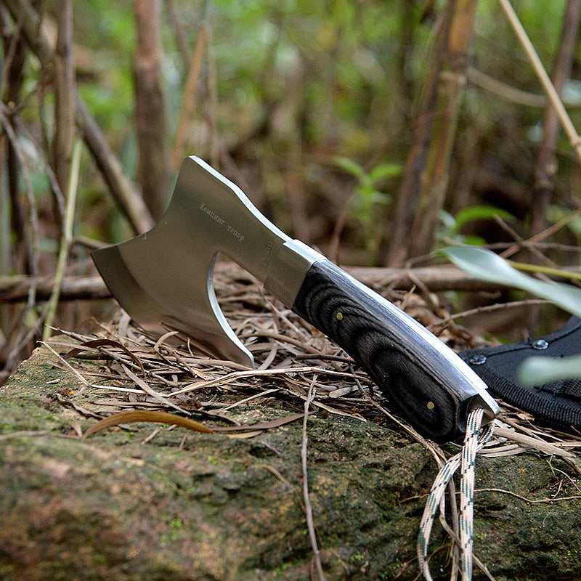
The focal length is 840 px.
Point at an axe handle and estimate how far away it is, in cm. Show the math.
Pixel: (393, 351)
Edge pixels: (306, 274), (492, 415)
Apparent size = √((492 − 306)² + (415 − 274)²) = 233 px
Real size ≈ 12.6 cm
Depth = focal length × real size / apparent size = 840 × 12.6 / 233 = 45.4 cm
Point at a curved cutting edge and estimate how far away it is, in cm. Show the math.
Pixel: (165, 316)
Edge pixels: (91, 255), (253, 359)
Apparent size = √((253 − 91)² + (359 − 255)²) = 193 px
Real size ≈ 12.3 cm
Depth = focal length × real size / apparent size = 840 × 12.3 / 193 = 53.5 cm
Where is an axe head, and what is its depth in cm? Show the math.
Pixel: (190, 260)
Edge pixels: (151, 331), (234, 184)
Apparent size = √((234 − 151)² + (331 − 184)²) = 169 px
Real size ≈ 10.3 cm
Depth = focal length × real size / apparent size = 840 × 10.3 / 169 = 51.2 cm
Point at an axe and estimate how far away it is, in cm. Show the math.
Pixel: (298, 284)
Edge pixels: (107, 246), (496, 406)
Apparent size = √((496 − 107)² + (406 − 246)²) = 421 px
Real size ≈ 24.4 cm
Depth = focal length × real size / apparent size = 840 × 24.4 / 421 = 48.7 cm
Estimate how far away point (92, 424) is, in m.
0.427
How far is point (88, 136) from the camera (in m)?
0.759
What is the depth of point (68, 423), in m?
0.424
